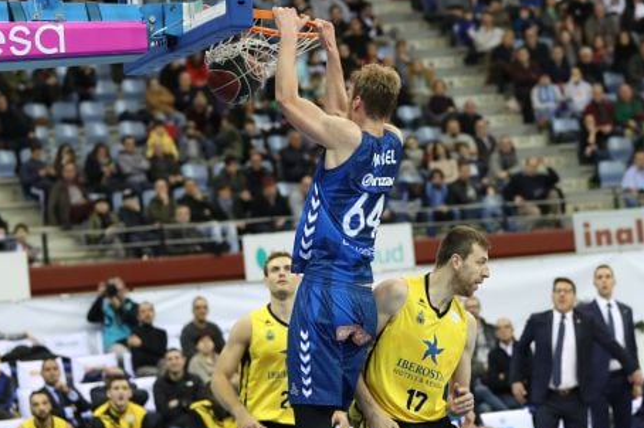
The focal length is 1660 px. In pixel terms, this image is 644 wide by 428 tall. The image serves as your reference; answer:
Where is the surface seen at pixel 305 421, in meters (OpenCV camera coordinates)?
(-0.08, 0.98, 7.85)

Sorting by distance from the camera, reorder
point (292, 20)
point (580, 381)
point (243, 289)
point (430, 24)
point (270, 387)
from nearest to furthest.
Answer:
point (292, 20)
point (270, 387)
point (580, 381)
point (243, 289)
point (430, 24)

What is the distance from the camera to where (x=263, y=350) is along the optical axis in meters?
10.0

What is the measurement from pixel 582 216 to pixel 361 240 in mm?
14767

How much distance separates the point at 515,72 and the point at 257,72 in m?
18.9

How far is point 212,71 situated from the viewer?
971 cm

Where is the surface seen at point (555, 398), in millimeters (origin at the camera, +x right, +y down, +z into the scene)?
(2151, 1706, 15294)

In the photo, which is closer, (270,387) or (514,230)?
(270,387)

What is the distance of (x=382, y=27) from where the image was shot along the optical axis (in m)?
28.7

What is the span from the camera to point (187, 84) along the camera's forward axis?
83.2 ft

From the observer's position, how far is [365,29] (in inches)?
1081

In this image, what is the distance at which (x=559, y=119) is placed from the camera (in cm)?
2688

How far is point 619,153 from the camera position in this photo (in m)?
26.1

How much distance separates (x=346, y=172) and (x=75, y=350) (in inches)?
475

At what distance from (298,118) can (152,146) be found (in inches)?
623

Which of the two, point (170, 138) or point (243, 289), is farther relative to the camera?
point (170, 138)

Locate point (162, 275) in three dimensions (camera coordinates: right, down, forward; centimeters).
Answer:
(-208, 80, 2165)

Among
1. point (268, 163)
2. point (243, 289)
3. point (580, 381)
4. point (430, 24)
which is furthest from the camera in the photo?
point (430, 24)

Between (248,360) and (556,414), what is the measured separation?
5.92m

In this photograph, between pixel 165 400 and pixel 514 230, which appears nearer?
pixel 165 400

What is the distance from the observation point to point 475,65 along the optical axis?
29.0 metres

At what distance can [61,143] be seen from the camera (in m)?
24.0

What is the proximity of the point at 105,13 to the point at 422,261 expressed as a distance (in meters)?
12.7
